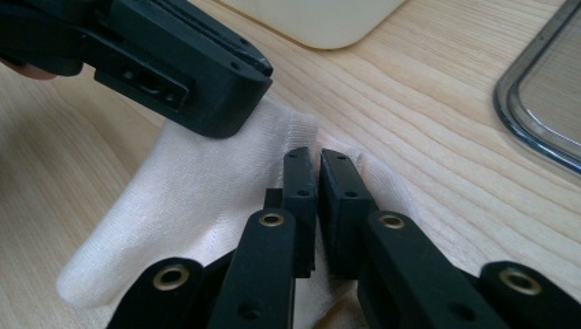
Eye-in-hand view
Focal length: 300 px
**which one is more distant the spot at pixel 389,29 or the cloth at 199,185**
the spot at pixel 389,29

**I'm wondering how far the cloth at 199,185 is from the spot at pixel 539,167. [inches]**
5.2 in

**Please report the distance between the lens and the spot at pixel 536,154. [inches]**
4.8 in

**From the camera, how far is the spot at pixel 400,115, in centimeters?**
13.7 cm

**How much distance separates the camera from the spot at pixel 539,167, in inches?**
4.7 in

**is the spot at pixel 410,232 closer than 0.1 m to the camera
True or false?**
true

